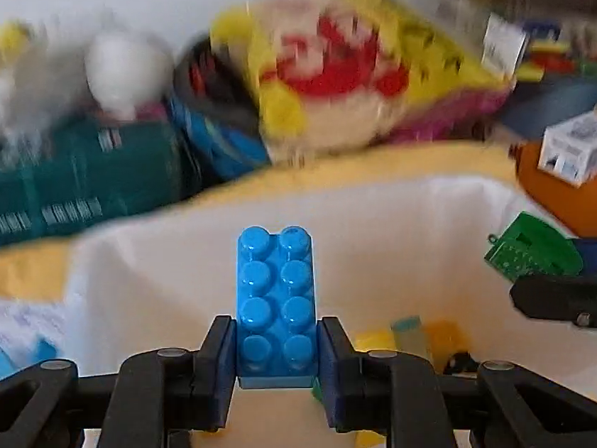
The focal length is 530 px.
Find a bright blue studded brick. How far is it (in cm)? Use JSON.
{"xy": [276, 302], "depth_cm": 14.5}
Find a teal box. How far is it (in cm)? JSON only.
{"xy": [49, 189], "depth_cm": 47.8}
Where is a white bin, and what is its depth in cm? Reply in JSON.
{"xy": [417, 217], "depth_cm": 33.4}
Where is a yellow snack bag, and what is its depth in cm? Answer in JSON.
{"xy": [346, 75], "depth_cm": 45.5}
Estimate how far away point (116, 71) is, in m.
0.524
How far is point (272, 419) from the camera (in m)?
0.327
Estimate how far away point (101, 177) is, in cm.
49.0
